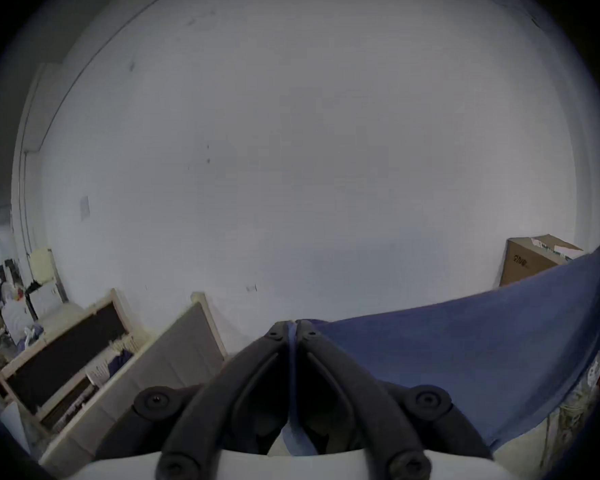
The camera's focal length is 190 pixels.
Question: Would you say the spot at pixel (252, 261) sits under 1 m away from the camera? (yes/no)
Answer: yes

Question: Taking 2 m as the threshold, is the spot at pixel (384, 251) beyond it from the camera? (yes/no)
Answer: no

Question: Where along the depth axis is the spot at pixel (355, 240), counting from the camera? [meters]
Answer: about 0.682 m

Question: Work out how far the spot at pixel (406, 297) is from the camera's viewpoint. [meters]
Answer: about 0.711 m

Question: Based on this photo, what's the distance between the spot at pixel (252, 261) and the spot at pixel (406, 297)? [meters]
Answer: about 0.655 m

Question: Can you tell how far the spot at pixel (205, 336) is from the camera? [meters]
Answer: about 0.746 m

